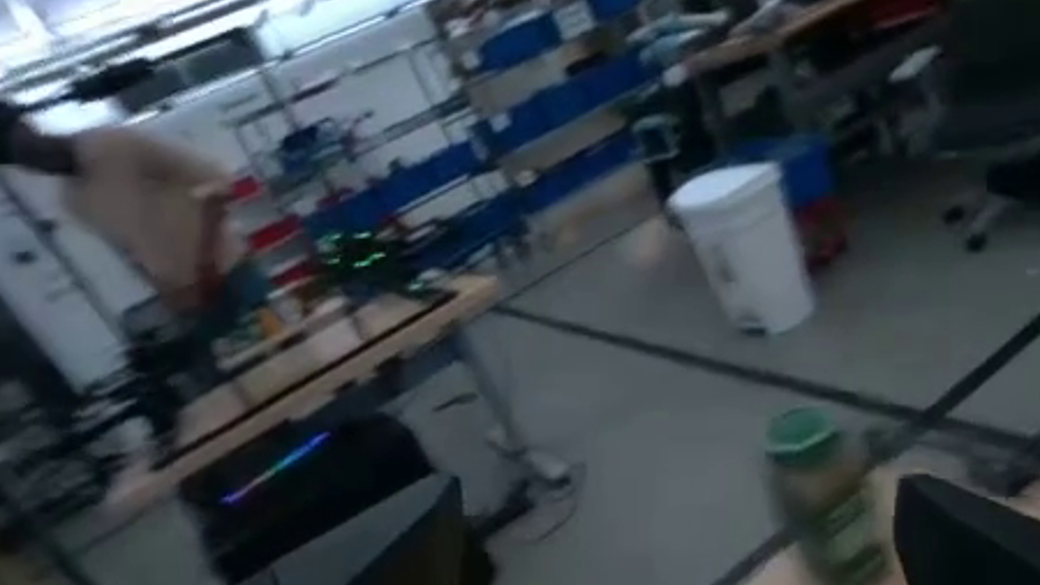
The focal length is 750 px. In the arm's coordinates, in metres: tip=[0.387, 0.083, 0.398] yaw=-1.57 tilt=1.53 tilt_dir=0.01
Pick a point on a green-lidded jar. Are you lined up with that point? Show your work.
Green-lidded jar: at (826, 505)
Going straight down, the gripper lands: below the image
Gap right in the image ≈ 0.042 m
Gap up in the image ≈ 0.240 m
Image right, in the arm's axes = (cos(yaw), sin(yaw)) = (cos(-1.57), sin(-1.57)) = (0.001, -1.000)
Image up, in the arm's axes = (-sin(yaw), cos(yaw)) = (1.000, 0.001)
Move = gap right × image right + gap up × image up = 0.042 × (0.001, -1.000) + 0.240 × (1.000, 0.001) = (0.240, -0.042) m
Goal = tip + move = (0.387, 0.083) + (0.240, -0.042) = (0.627, 0.041) m
Distance to move = √(0.240² + (-0.042)²) = 0.244 m
Lined up (within 0.02 m)? 0.244 ≥ 0.02, so no
